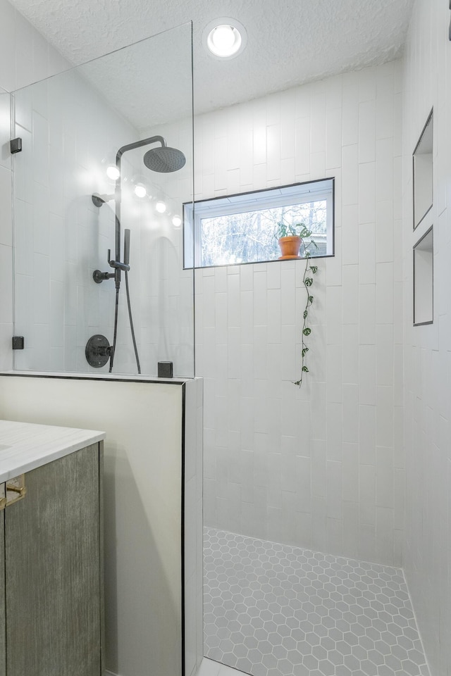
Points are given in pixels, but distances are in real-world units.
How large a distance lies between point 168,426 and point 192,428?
3.3 inches

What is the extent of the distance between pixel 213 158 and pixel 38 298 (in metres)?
1.37

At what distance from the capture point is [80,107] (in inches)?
53.2

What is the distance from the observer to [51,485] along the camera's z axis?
901 millimetres

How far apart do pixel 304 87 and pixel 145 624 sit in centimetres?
250

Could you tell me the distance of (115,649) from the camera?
1164 mm

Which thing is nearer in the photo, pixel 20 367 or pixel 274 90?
pixel 20 367

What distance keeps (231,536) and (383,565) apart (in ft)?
2.64

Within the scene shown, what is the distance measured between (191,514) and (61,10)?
204cm

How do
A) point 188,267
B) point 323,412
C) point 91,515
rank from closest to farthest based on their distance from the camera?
point 91,515, point 188,267, point 323,412

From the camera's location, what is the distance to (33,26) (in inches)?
61.1

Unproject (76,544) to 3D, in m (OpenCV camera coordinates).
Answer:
(-0.41, 0.57, 0.99)

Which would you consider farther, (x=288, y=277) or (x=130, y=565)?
(x=288, y=277)

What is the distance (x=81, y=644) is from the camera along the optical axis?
3.29ft

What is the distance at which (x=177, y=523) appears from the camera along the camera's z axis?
1.10 meters

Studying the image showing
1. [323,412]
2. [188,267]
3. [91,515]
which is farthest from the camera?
[323,412]

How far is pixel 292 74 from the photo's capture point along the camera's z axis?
1.88 m

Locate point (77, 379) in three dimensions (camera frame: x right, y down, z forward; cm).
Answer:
(-50, 14, 121)

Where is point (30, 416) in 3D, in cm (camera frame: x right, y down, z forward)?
(-68, 28, 126)

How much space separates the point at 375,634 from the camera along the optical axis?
1357mm

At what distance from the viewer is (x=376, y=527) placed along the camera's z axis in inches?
71.4

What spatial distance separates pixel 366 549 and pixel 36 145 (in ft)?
7.82
